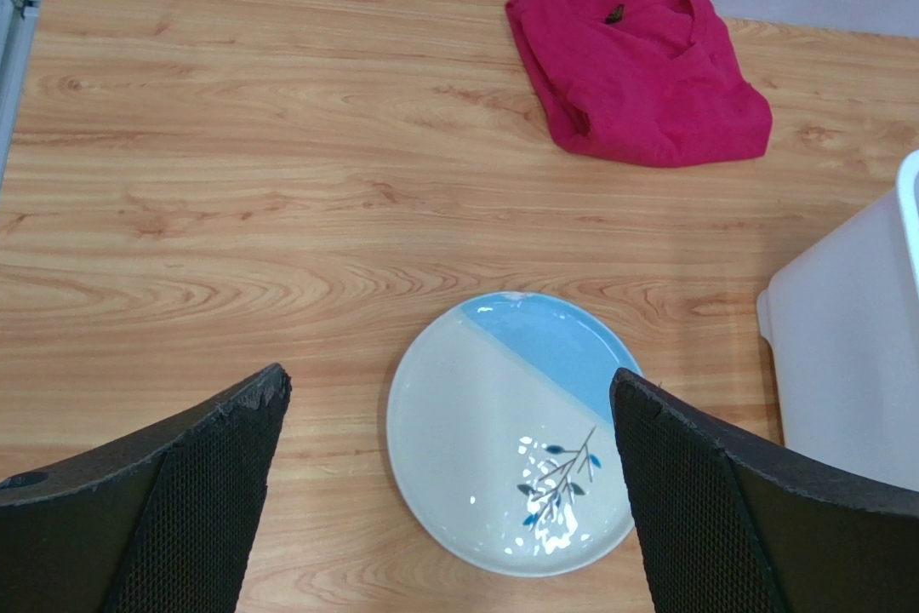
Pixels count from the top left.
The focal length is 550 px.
In a straight line, how far is the plate at (505, 458) from the fingertips? I need it in millimetres. Number only.
=> 273
what sideways move puts the gripper in line with the red cloth at (652, 103)? I need it in millimetres. Number only. Count right as positive.
=> +181
How far forward along the approach axis does the red cloth at (652, 103) sit relative to the gripper's fingertips? I need it in millimetres. Number only.
=> 386
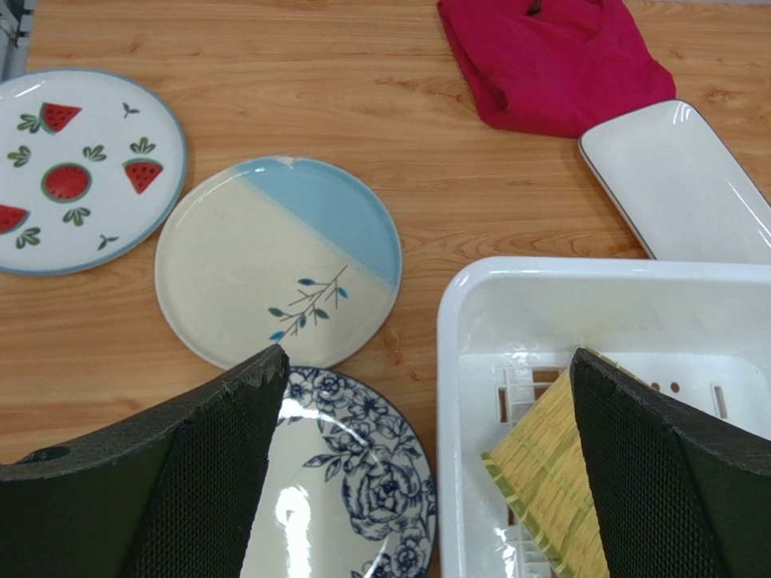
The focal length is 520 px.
In a straight line, how far is the blue floral plate at (345, 518) from the fingertips? I need it in millimetres. Number only.
=> 293
